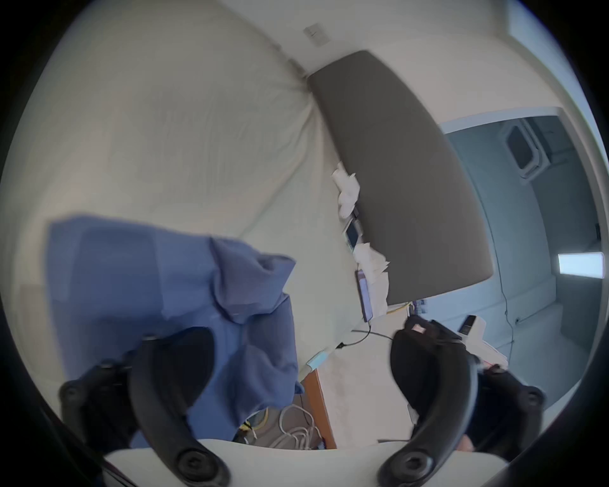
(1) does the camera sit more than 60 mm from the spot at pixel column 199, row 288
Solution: Yes.
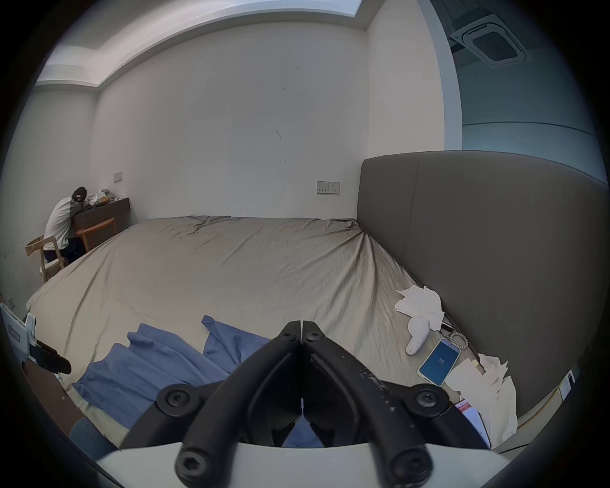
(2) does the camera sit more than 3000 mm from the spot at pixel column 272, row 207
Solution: No.
